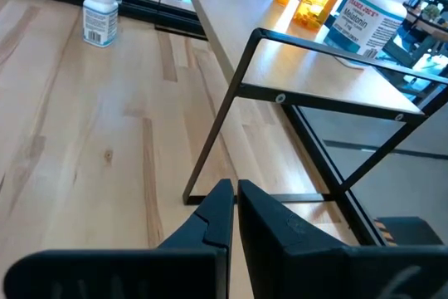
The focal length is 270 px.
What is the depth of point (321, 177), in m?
0.371
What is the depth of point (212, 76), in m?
0.470
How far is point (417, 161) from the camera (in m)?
2.340
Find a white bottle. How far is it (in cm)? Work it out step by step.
Location: (95, 37)
Edges: (83, 23), (116, 23)
Size in the image = 116 - 83 = 33 px
Real size ≈ 4.8 cm
Distance = focal length × real size / size in the image = 270 × 4.8 / 33 = 39.3 cm
